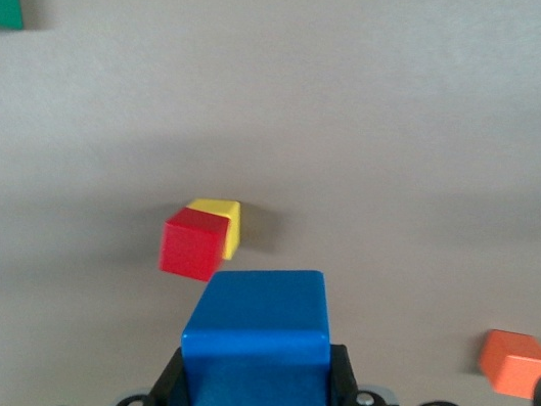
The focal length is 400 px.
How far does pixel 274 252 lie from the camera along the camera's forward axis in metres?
0.45

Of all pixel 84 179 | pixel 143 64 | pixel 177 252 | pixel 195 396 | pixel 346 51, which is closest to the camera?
pixel 195 396

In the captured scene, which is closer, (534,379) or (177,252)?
(177,252)

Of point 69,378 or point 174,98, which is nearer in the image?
point 174,98

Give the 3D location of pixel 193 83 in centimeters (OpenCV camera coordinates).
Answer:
(-7.7, -12.1, 40.9)

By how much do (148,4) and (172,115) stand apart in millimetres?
106

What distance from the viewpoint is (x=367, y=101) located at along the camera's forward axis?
0.39m

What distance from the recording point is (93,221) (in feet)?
1.53

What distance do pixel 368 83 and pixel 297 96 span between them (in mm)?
71

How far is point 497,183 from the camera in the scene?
15.60 inches

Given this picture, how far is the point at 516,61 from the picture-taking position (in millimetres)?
365

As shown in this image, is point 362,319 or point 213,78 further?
point 362,319

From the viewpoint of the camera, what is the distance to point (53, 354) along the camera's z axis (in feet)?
1.73

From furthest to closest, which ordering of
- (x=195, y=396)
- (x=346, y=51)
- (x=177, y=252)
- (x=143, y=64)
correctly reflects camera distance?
(x=143, y=64) > (x=346, y=51) > (x=177, y=252) > (x=195, y=396)

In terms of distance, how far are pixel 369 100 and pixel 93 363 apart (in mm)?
476

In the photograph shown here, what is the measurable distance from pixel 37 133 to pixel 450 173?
1.459 feet

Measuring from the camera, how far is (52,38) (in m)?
0.42

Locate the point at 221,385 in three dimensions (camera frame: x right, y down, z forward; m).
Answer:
(-0.017, 0.062, 0.132)

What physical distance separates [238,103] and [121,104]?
12.5 cm

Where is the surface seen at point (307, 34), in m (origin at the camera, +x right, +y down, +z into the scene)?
(0.036, -0.162, 0.384)

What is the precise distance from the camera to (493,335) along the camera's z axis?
0.43 meters

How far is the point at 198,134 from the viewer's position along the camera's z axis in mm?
423

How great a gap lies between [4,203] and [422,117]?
1.569 feet
